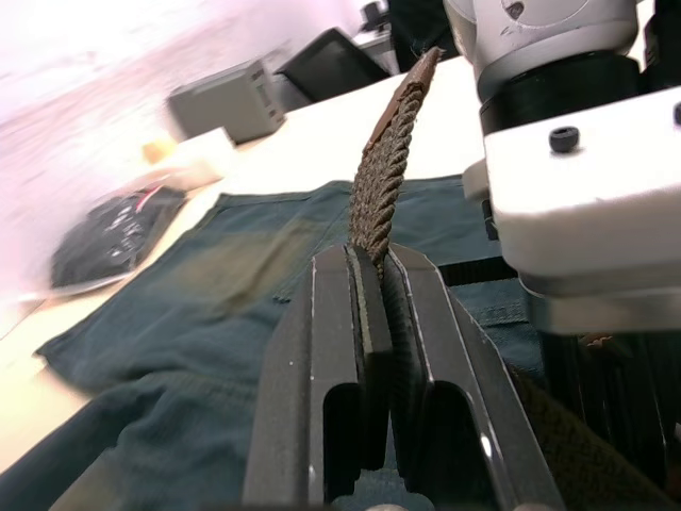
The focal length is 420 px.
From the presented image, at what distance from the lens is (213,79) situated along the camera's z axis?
75.6 cm

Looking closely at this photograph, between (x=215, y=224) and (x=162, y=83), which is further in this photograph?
(x=162, y=83)

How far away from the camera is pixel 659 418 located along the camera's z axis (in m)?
0.11

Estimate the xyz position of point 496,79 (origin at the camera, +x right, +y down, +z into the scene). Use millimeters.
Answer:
(52, -59, 138)

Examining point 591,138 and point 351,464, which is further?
point 591,138

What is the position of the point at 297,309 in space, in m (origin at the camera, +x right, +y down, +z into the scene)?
(-0.007, 0.009, 0.070)

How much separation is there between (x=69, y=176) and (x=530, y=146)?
672 millimetres

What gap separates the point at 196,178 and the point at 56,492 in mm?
533

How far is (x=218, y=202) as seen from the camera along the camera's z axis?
1.812 ft

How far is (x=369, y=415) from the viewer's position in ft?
0.21

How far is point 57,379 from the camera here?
0.39m

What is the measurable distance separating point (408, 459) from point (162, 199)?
606mm

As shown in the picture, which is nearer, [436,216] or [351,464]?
[351,464]

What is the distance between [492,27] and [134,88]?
0.72 m

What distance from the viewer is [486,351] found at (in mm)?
64

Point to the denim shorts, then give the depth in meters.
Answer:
[213,276], 0.407 meters

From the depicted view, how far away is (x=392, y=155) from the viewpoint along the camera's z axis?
9.7 centimetres

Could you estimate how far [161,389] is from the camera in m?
0.27
